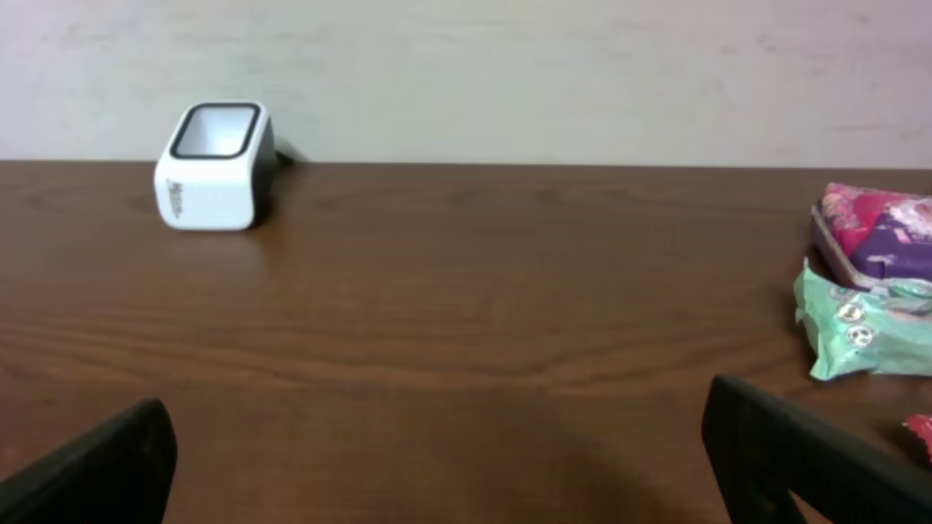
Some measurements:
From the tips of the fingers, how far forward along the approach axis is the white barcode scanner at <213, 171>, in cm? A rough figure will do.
~37 centimetres
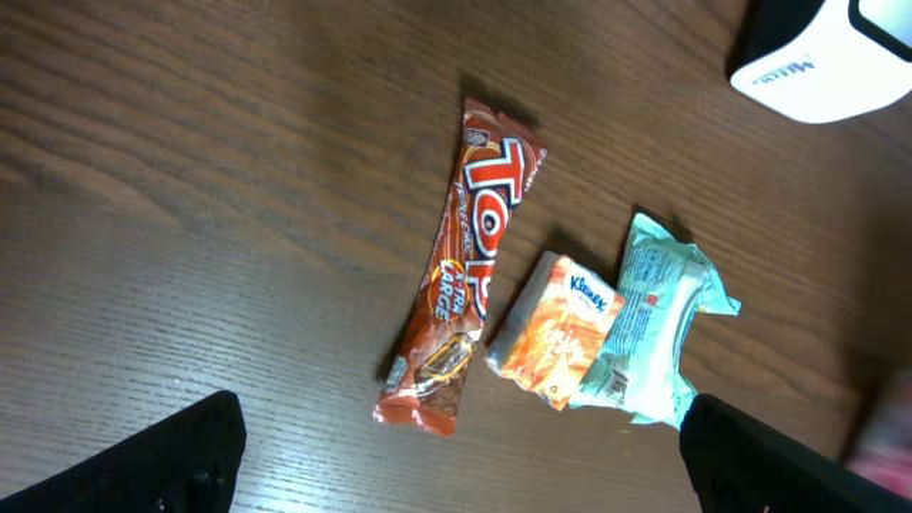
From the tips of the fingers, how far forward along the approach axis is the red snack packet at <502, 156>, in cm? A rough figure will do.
~15 centimetres
